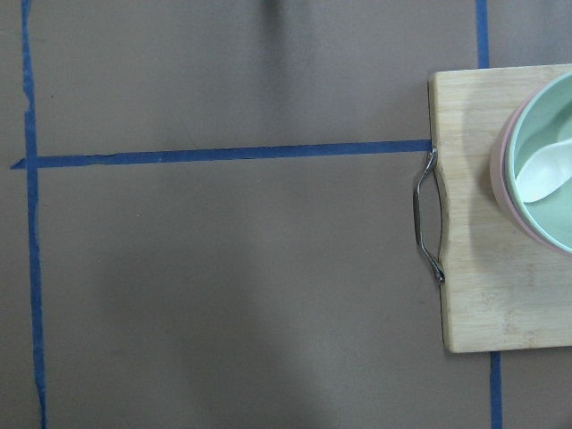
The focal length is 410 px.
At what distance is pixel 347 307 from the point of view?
14.30 inches

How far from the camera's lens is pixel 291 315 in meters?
0.363

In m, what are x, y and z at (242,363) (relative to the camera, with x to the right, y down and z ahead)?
(-0.039, 0.132, 0.364)

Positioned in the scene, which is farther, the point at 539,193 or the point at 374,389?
the point at 374,389

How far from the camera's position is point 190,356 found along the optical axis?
0.364m

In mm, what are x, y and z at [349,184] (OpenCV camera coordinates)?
(55, -25, 363)

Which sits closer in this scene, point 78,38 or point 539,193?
point 539,193

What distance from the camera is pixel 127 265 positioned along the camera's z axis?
14.31 inches

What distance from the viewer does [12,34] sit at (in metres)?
0.363

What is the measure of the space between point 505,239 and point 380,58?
0.189m

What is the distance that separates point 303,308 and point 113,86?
257mm

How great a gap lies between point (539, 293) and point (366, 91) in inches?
8.92

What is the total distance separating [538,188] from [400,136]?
0.377 ft

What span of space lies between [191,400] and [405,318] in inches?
7.93

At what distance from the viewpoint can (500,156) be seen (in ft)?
0.963

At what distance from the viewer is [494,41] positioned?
0.364 meters

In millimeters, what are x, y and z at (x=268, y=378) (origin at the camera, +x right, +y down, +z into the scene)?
(-16, 145, 363)

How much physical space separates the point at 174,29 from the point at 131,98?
2.84 inches

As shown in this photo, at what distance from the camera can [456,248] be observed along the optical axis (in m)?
0.350

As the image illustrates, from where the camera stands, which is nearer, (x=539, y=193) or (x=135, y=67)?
(x=539, y=193)

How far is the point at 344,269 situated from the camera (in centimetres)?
36.3
